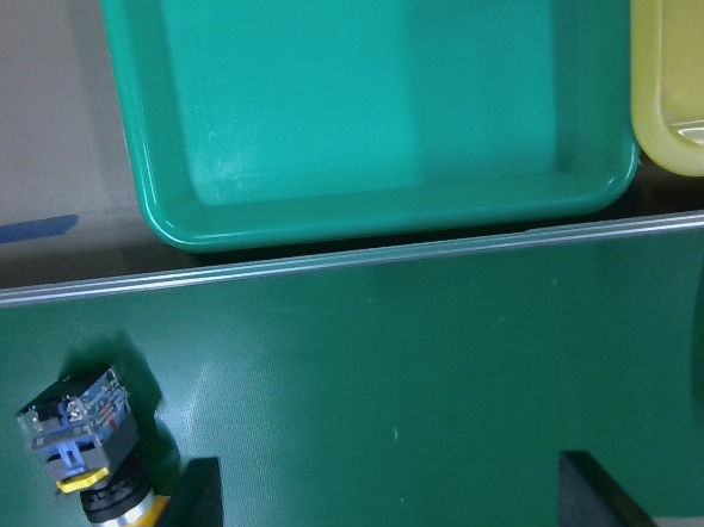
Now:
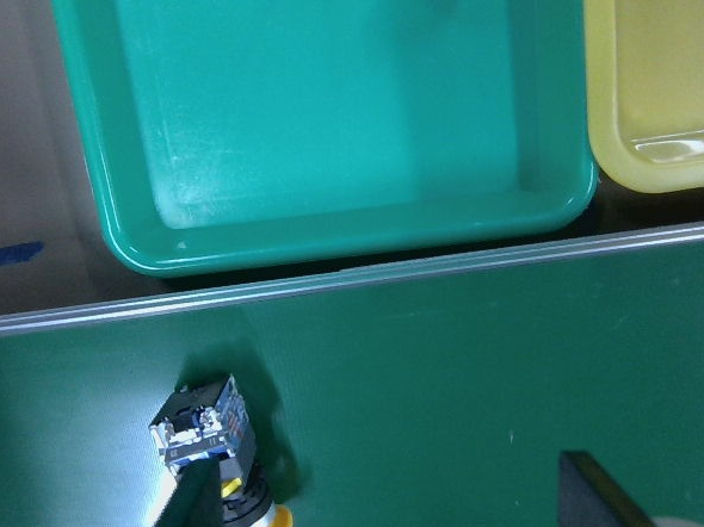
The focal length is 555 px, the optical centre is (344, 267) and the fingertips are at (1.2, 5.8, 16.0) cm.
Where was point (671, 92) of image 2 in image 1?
out of view
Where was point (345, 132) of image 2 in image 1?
[382, 112]
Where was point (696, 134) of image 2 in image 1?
out of view
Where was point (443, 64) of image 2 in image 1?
[482, 45]
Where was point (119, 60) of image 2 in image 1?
[160, 32]
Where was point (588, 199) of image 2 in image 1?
[628, 181]
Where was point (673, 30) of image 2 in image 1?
out of view
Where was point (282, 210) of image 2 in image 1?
[316, 188]
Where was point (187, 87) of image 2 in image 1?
[226, 62]
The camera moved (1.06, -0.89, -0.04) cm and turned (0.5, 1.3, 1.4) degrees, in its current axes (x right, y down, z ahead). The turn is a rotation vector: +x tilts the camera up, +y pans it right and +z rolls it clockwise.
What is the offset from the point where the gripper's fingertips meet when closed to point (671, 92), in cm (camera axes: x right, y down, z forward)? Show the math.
Same point in image 1: out of view, so can't triangulate
Depth ≈ 28.7 cm
Right of the camera = (x - centre x) · depth / focal length = (671 - 344) · 28.7 / 555 = 16.9 cm
Down from the camera = (y - centre y) · depth / focal length = (92 - 267) · 28.7 / 555 = -9.0 cm
Offset = (right, down, depth) - fingertips = (16.9, -9.0, 28.7) - (1.2, 5.8, 16.0) = (15.7, -14.8, 12.7) cm
Between the fingers? no
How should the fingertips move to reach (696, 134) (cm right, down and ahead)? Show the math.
Same point in image 1: out of view, so can't triangulate
Depth ≈ 29.2 cm
Right of the camera = (x - centre x) · depth / focal length = (696 - 344) · 29.2 / 555 = 18.5 cm
Down from the camera = (y - centre y) · depth / focal length = (134 - 267) · 29.2 / 555 = -7.0 cm
Offset = (right, down, depth) - fingertips = (18.5, -7.0, 29.2) - (1.2, 5.8, 16.0) = (17.3, -12.8, 13.2) cm
Between the fingers? no
